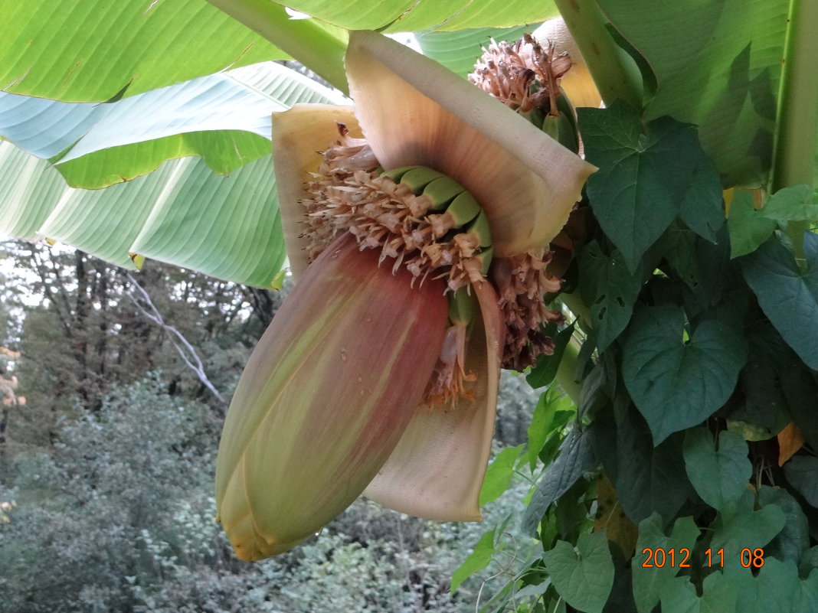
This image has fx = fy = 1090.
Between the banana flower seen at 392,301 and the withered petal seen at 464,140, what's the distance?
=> Roughly 104 mm.
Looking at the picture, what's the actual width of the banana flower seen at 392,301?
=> Roughly 160 mm.
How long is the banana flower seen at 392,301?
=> Roughly 293 mm.
